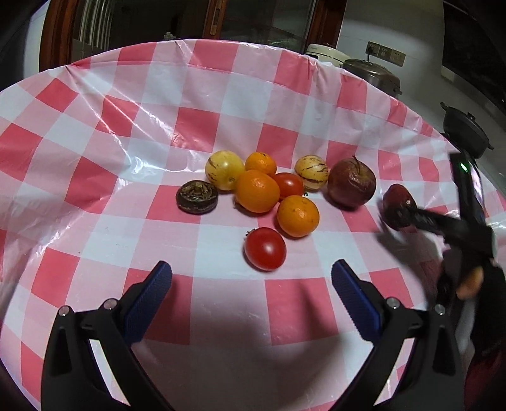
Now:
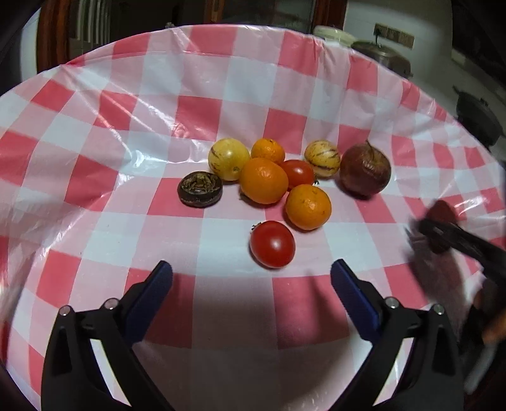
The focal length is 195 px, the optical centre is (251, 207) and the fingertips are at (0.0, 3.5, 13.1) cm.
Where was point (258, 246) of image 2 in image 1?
[252, 250]
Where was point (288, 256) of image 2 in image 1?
[280, 260]
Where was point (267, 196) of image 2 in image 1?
[260, 205]
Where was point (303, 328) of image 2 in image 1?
[294, 327]
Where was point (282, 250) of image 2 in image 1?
[274, 254]
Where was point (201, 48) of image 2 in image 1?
[203, 62]
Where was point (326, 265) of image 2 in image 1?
[315, 269]
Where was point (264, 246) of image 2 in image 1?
[258, 250]
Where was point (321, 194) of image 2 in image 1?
[310, 205]
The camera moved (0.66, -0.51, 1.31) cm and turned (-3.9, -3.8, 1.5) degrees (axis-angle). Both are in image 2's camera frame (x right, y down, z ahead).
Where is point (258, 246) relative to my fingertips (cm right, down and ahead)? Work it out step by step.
In image 1: (252, 250)
Lens distortion: small
Without the rotation = (252, 250) rotated by (3.9, 3.8, -1.5) degrees = (266, 236)
Parallax in y = 236 - 246 = -10 px
Pixels from centre = 236 - 207 = 29 px
Depth = (focal length · move down - pixels from centre · move ahead) / parallax = (195 · (-0.51) - 29 · 1.31) / (-10) = (-99.45 - 37.99) / (-10) = -137.44 / (-10) = 13.7 cm
Right of the camera = (x - centre x) · depth / focal length = (258 - 251) · 13.7 / 195 = 0.5 cm
Down from the camera = (y - centre y) · depth / focal length = (246 - 207) · 13.7 / 195 = 2.7 cm
Offset = (right, down, depth) - fingertips = (0.5, 2.7, 13.7) - (0.0, 3.5, 13.1) = (0.5, -0.8, 0.6) cm
Would the fingertips close on that exact spot? maybe
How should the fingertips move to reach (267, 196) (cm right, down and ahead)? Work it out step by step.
In image 1: (260, 205)
Lens distortion: small
Without the rotation = (260, 205) rotated by (3.9, 3.8, -1.5) degrees = (273, 191)
Parallax in x = 273 - 267 = 6 px, too small to triangulate
Estimated depth ≈ 17.2 cm
Right of the camera = (x - centre x) · depth / focal length = (267 - 251) · 17.2 / 195 = 1.4 cm
Down from the camera = (y - centre y) · depth / focal length = (196 - 207) · 17.2 / 195 = -1.0 cm
Offset = (right, down, depth) - fingertips = (1.4, -1.0, 17.2) - (0.0, 3.5, 13.1) = (1.4, -4.5, 4.1) cm
Would the fingertips close on that exact spot? no
